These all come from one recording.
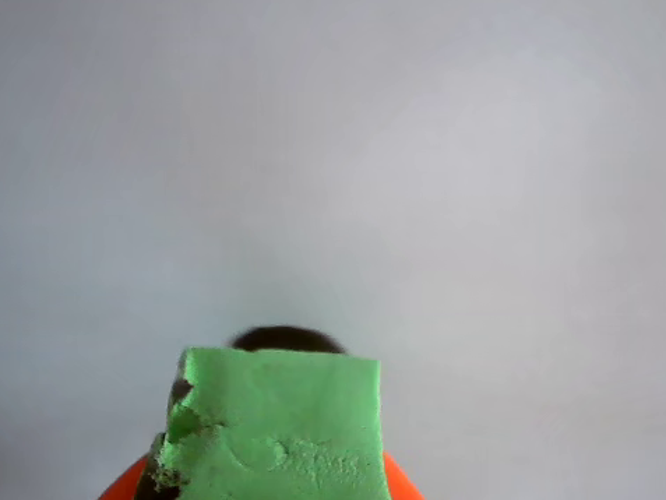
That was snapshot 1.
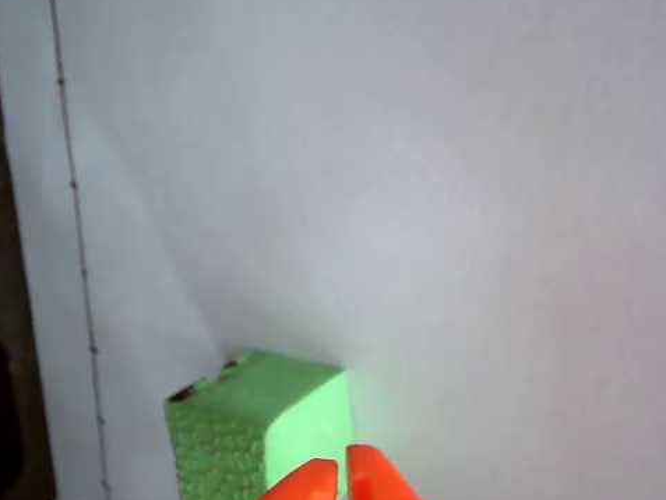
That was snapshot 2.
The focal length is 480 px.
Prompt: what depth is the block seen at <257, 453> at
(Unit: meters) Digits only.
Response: 0.099

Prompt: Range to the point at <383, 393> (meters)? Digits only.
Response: 0.113

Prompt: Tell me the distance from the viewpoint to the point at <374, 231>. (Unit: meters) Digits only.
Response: 0.104

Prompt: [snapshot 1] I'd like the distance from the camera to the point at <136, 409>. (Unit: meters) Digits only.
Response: 0.107

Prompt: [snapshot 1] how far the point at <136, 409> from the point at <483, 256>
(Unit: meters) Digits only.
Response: 0.082

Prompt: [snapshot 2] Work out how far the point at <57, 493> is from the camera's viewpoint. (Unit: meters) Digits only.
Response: 0.246

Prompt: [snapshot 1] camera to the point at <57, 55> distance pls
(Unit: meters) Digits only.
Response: 0.083

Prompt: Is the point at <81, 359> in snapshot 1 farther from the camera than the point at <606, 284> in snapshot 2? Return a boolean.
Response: True

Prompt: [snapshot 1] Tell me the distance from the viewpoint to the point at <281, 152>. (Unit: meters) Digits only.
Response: 0.089

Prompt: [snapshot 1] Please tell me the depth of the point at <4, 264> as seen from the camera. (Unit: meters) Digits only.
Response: 0.095

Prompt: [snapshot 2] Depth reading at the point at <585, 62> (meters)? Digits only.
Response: 0.075

